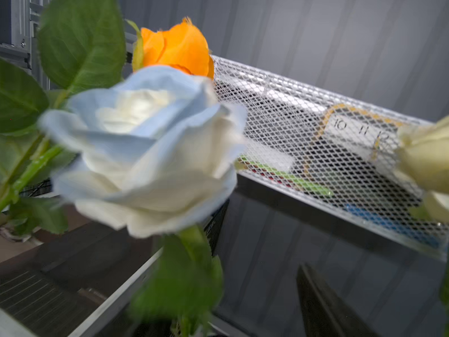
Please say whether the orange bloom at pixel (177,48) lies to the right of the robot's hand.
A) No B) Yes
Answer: A) No
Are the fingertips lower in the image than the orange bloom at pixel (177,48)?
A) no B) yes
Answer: B) yes
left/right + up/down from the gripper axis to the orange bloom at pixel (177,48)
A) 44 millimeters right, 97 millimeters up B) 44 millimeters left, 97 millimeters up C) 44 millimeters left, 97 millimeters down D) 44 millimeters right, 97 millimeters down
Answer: B) 44 millimeters left, 97 millimeters up
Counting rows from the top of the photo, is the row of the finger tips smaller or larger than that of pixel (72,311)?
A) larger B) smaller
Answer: B) smaller
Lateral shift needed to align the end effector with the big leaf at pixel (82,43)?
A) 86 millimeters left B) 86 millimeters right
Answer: A) 86 millimeters left
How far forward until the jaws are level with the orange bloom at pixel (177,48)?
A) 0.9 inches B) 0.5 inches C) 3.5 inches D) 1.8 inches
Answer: C) 3.5 inches
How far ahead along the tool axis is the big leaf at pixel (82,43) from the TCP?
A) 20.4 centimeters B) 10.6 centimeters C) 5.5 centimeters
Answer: C) 5.5 centimeters
